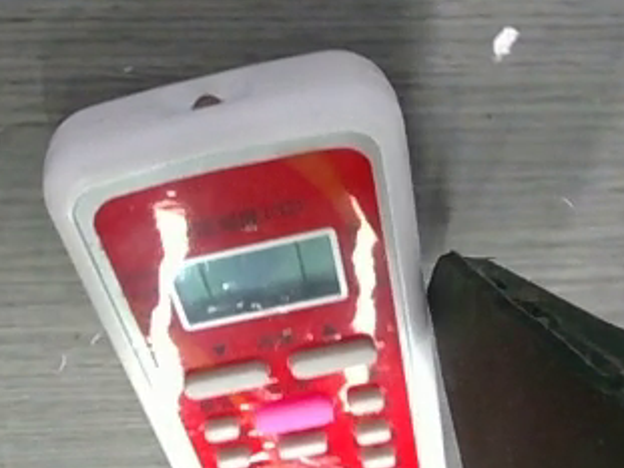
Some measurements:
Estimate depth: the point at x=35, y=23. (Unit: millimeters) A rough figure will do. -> 120
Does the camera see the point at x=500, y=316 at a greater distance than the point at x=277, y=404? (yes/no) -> No.
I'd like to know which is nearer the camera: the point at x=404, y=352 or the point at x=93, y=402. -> point at x=404, y=352
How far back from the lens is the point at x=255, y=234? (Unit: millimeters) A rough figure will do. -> 131
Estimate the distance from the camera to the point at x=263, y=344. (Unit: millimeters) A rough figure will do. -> 147
